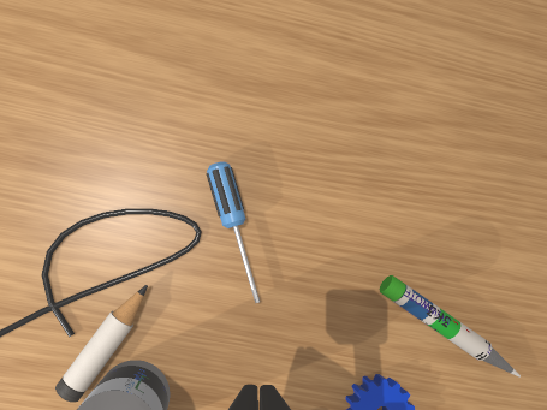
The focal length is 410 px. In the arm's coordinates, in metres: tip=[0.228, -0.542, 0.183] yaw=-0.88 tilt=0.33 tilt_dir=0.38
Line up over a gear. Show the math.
Gear: pixel (374, 398)
Spot straight below the gripper: (230, 316)
Gap right in the picture ≈ 0.104 m
Gap up in the picture ≈ -0.058 m
Picture right, in the arm's axes = (cos(yaw), sin(yaw)) = (cos(-0.88), sin(-0.88)) = (0.637, -0.771)
Picture up, in the arm's axes = (-sin(yaw), cos(yaw)) = (0.771, 0.637)
Move = gap right · picture right + gap up · picture up = 0.104 · (0.637, -0.771) + (-0.058) · (0.771, 0.637) = (0.022, -0.117) m
New position = tip + move = (0.228, -0.542) + (0.022, -0.117) = (0.250, -0.659) m
Distance to move = √(0.022² + (-0.117)²) = 0.119 m
Lined up before the move (within 0.02 m)? 0.119 ≥ 0.02, so no
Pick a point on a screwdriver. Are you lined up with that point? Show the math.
Screwdriver: pixel (230, 208)
Spot straight below the gripper: (230, 316)
Gap right in the picture ≈ -0.002 m
Gap up in the picture ≈ 0.079 m
Picture right, in the arm's axes = (cos(yaw), sin(yaw)) = (cos(-0.88), sin(-0.88)) = (0.637, -0.771)
Picture up, in the arm's axes = (-sin(yaw), cos(yaw)) = (0.771, 0.637)
Move = gap right · picture right + gap up · picture up = -0.002 · (0.637, -0.771) + 0.079 · (0.771, 0.637) = (0.060, 0.052) m
New position = tip + move = (0.228, -0.542) + (0.060, 0.052) = (0.288, -0.490) m
Distance to move = √(0.060² + 0.052²) = 0.079 m
Lined up (within 0.02 m)? 0.079 ≥ 0.02, so no
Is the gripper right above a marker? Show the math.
Marker: pixel (99, 349)
Spot straight below the gripper: (230, 316)
Gap right in the picture ≈ -0.090 m
Gap up in the picture ≈ -0.018 m
Picture right, in the arm's axes = (cos(yaw), sin(yaw)) = (cos(-0.88), sin(-0.88)) = (0.637, -0.771)
Picture up, in the arm's axes = (-sin(yaw), cos(yaw)) = (0.771, 0.637)
Move = gap right · picture right + gap up · picture up = -0.090 · (0.637, -0.771) + (-0.018) · (0.771, 0.637) = (-0.071, 0.058) m
New position = tip + move = (0.228, -0.542) + (-0.071, 0.058) = (0.157, -0.484) m
Distance to move = √((-0.071)² + 0.058²) = 0.092 m
Lined up (within 0.02 m)? 0.092 ≥ 0.02, so no
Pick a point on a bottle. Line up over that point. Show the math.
Bottle: pixel (124, 402)
Spot straight below the gripper: (230, 316)
Gap right in the picture ≈ -0.061 m
Gap up in the picture ≈ -0.033 m
Picture right, in the arm's axes = (cos(yaw), sin(yaw)) = (cos(-0.88), sin(-0.88)) = (0.637, -0.771)
Picture up, in the arm's axes = (-sin(yaw), cos(yaw)) = (0.771, 0.637)
Move = gap right · picture right + gap up · picture up = -0.061 · (0.637, -0.771) + (-0.033) · (0.771, 0.637) = (-0.064, 0.026) m
New position = tip + move = (0.228, -0.542) + (-0.064, 0.026) = (0.164, -0.516) m
Distance to move = √((-0.064)² + 0.026²) = 0.069 m
Lined up before the move (within 0.02 m)? 0.069 ≥ 0.02, so no
